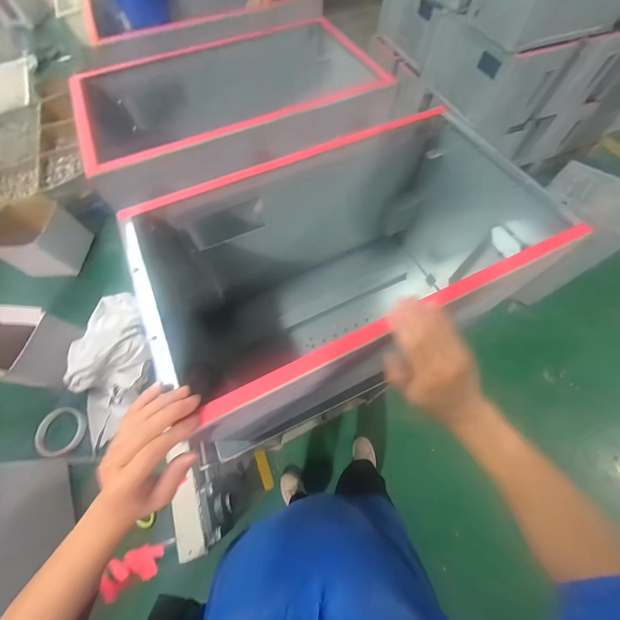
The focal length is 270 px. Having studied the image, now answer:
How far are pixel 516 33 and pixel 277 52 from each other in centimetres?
102.5

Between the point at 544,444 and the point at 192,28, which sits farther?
the point at 544,444

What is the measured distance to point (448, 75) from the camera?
1327 mm

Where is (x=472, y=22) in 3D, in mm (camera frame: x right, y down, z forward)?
(683, -1211, 1152)

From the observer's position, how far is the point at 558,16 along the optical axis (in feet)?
3.293

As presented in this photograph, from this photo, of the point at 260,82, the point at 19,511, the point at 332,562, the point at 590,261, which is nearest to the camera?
the point at 332,562

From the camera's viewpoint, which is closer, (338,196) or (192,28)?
(338,196)

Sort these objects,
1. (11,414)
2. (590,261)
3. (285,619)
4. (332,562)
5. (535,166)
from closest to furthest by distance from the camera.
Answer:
(285,619)
(332,562)
(11,414)
(590,261)
(535,166)

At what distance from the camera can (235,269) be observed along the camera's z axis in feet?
1.774

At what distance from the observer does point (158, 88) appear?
61.1 cm

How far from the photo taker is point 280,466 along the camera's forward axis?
1133 millimetres

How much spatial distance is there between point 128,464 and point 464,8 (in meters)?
1.867

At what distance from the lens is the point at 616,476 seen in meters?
1.131

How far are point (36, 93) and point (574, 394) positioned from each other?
93.41 inches

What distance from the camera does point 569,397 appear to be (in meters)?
1.245

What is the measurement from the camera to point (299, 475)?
3.714ft

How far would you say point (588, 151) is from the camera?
1.828 meters

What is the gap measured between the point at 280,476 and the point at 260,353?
78.9 cm

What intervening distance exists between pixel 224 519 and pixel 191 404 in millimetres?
368

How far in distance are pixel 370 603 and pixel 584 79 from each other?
208.8cm

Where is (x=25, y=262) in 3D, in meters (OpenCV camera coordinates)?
(-0.626, -0.105, 0.602)

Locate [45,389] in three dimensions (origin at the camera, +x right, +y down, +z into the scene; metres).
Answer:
(-0.595, 0.179, 0.616)

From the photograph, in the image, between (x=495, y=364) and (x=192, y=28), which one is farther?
(x=495, y=364)
